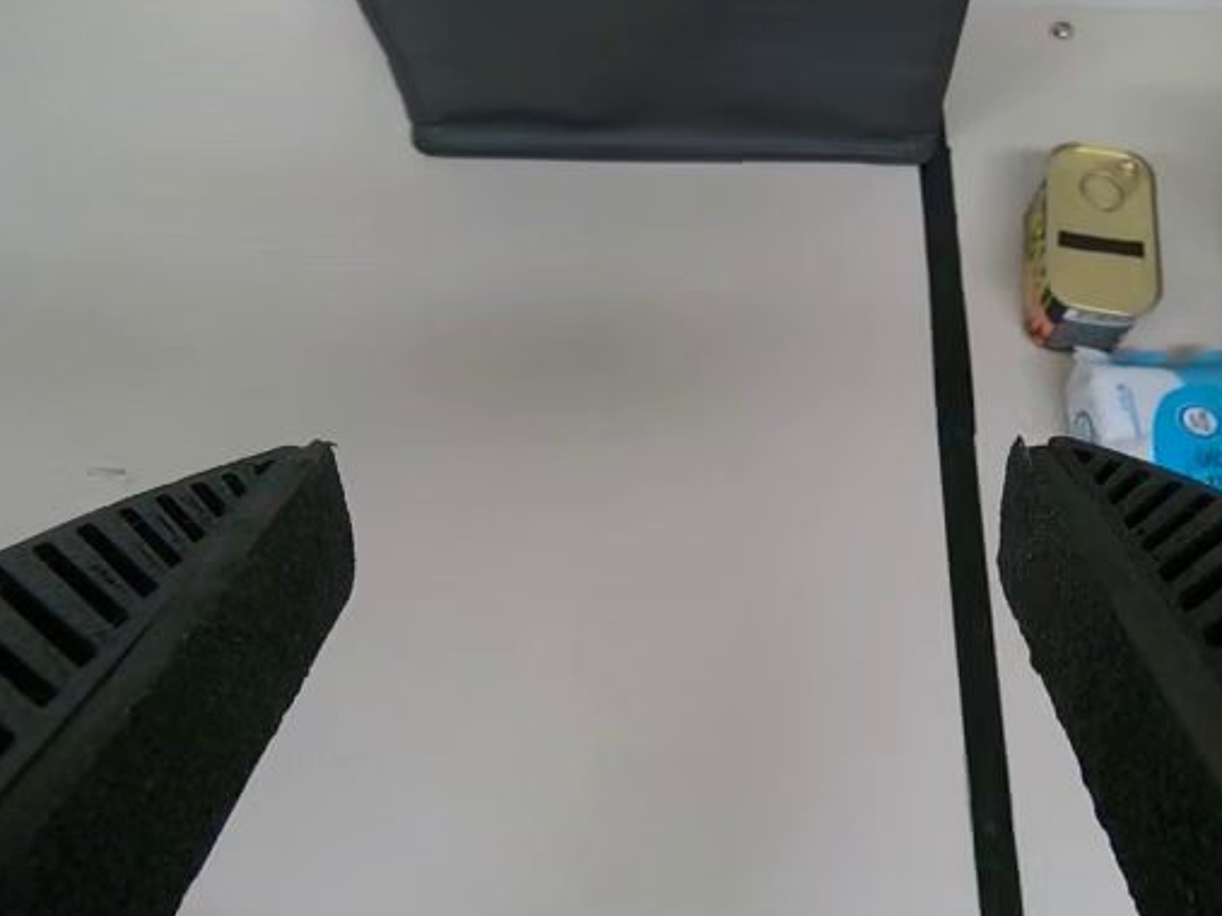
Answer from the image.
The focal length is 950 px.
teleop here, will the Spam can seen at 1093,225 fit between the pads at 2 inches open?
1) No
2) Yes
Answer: 1
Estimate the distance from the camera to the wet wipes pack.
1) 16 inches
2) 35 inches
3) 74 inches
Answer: 1
